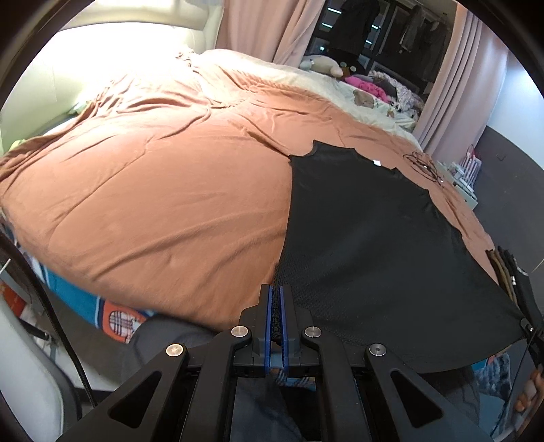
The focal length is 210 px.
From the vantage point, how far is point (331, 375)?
0.053 metres

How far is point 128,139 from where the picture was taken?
31.2 cm

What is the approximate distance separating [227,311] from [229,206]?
140mm

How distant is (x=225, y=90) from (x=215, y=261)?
2.850 ft

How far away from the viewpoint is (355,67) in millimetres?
1420

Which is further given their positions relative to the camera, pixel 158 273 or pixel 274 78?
pixel 274 78

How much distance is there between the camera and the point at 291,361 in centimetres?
6.4

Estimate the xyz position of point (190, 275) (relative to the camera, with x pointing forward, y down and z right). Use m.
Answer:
(0.177, 0.036, -0.074)

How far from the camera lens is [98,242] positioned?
6.43 inches

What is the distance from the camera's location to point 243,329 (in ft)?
0.259

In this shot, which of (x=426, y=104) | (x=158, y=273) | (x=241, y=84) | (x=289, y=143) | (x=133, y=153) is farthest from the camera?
(x=426, y=104)

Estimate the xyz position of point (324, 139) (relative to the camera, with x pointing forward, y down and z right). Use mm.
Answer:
(597, -303, 164)

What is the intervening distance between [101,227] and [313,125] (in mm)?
734

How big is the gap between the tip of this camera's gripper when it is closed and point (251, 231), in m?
0.115

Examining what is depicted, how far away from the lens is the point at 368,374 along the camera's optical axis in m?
0.057

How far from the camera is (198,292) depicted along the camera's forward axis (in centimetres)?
17.0

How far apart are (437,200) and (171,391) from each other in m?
0.817

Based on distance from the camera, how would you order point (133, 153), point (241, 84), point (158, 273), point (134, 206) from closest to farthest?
point (158, 273), point (134, 206), point (133, 153), point (241, 84)

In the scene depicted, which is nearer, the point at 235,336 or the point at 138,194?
the point at 235,336

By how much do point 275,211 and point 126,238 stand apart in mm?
186

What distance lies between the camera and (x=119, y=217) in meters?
0.194

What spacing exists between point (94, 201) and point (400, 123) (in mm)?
1942

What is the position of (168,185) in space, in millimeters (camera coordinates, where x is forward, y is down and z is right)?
(258, -68, -143)

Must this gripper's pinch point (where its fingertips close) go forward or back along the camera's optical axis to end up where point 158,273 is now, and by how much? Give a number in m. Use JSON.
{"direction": "forward", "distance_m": 0.038}

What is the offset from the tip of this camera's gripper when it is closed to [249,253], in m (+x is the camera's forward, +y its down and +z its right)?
(0.083, -0.016, -0.024)

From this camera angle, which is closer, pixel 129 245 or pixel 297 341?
pixel 297 341

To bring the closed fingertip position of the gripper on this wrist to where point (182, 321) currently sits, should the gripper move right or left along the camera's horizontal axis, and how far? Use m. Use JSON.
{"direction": "left", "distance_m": 0.079}
